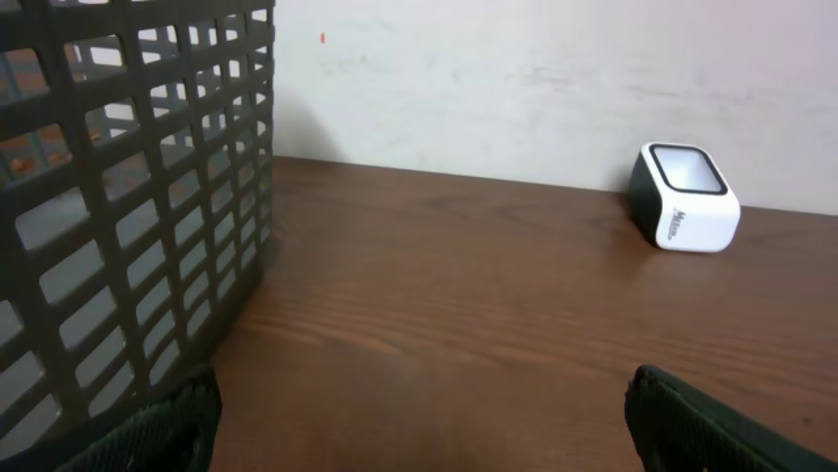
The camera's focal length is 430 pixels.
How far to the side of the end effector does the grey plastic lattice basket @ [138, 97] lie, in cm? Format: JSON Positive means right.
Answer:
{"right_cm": -11.7}
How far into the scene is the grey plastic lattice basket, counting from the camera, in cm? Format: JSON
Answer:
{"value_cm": 17.5}
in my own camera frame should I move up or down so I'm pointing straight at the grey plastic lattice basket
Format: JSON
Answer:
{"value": "up"}
